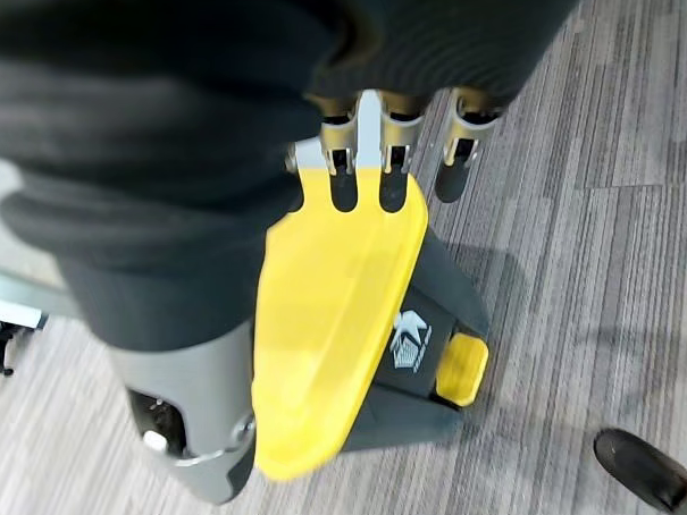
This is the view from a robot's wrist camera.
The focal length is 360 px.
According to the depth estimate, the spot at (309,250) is 38.4 centimeters from the camera.
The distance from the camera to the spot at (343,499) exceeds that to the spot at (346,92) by 58.3 centimeters.
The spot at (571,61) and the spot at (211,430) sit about 98.2 centimeters from each other.
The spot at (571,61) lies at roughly 78.9 centimeters from the camera.
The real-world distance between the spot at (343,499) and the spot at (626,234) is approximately 68.3 centimeters.
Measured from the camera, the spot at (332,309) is 33.9 centimeters away.
